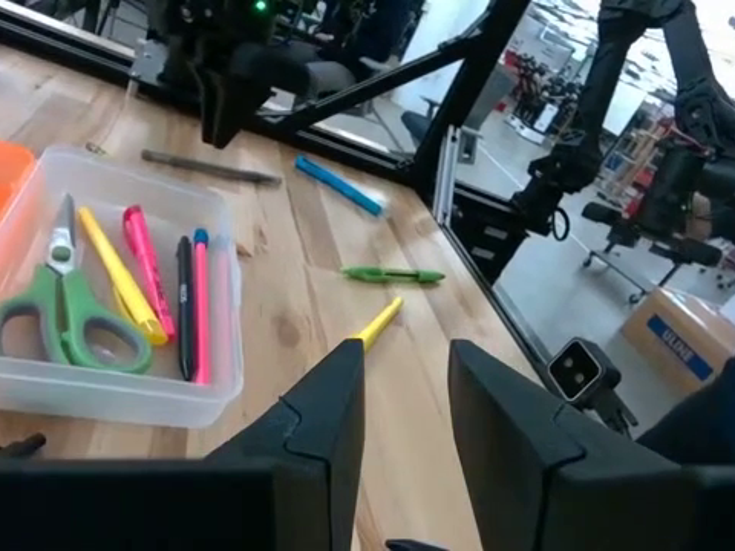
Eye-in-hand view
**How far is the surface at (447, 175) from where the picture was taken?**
Roughly 73.4 cm.

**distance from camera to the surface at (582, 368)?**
Roughly 42.9 cm.

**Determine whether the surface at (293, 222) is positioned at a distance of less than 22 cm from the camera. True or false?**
False.

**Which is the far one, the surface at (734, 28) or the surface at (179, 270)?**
The surface at (734, 28).

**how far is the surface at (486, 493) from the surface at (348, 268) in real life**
Roughly 38.8 cm.

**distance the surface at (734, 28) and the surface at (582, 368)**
Roughly 476.9 cm.

